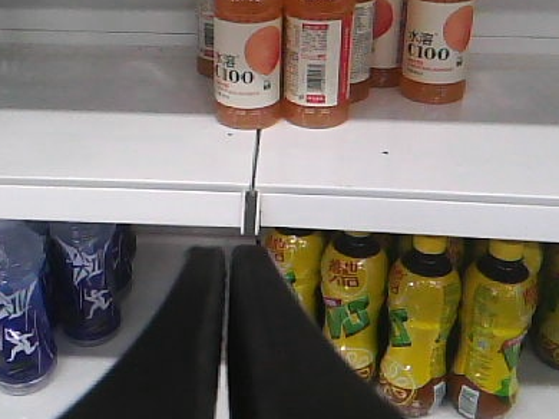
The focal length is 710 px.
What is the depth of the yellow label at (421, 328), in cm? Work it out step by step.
True size ~ 5.3 cm
Endpoints: (390, 324), (447, 332)
Size in the image = sqrt((447 - 390)**2 + (332 - 324)**2) = 58 px
Depth = focal length * true size / size in the image = 710 * 5.3 / 58 = 64.9 cm
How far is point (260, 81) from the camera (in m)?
0.644
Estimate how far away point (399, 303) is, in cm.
68.2
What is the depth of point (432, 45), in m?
0.689
